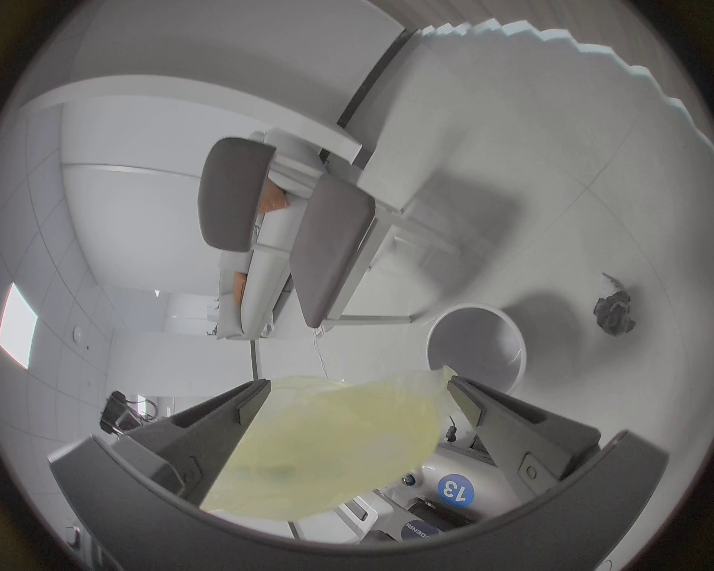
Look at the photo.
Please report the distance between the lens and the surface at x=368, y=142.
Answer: 1.15 metres
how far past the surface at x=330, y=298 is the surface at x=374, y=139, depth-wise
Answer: 0.64 metres
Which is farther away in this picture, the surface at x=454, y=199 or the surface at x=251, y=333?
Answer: the surface at x=251, y=333
